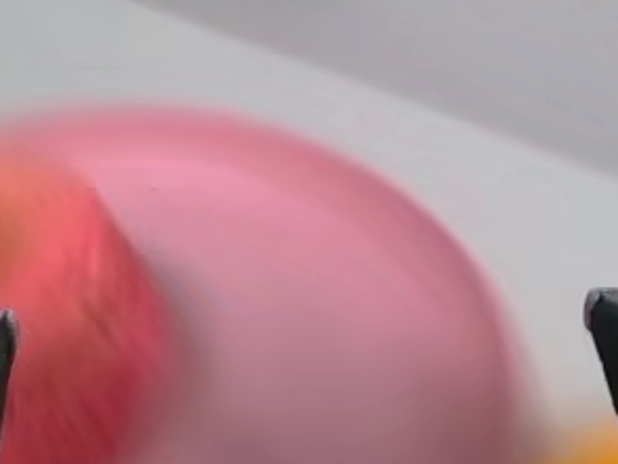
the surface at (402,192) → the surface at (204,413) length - 10.5 centimeters
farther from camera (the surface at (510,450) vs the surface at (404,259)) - the surface at (404,259)
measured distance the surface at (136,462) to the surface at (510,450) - 8.5 centimeters
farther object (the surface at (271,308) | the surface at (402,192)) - the surface at (402,192)
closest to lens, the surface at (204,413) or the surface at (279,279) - the surface at (204,413)
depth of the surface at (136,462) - 17.9 centimeters
